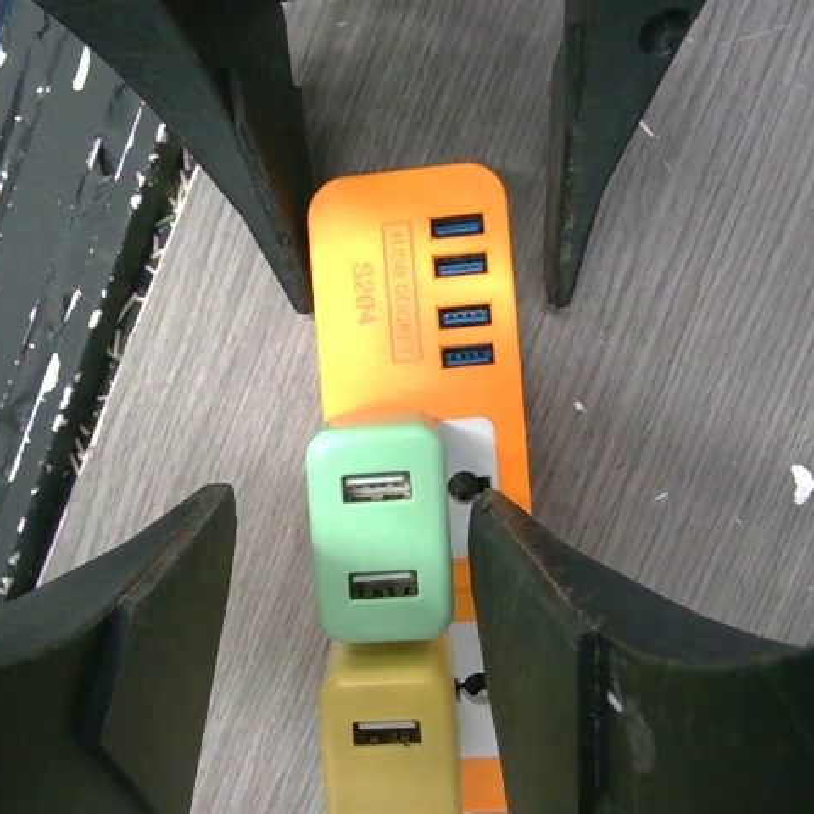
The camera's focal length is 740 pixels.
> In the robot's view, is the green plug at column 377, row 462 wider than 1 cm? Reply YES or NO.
YES
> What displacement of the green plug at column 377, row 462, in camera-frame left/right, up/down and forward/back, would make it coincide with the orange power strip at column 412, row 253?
1.0 cm to the right, 4.7 cm up, 4.4 cm forward
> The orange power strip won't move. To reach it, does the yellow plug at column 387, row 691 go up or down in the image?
Up
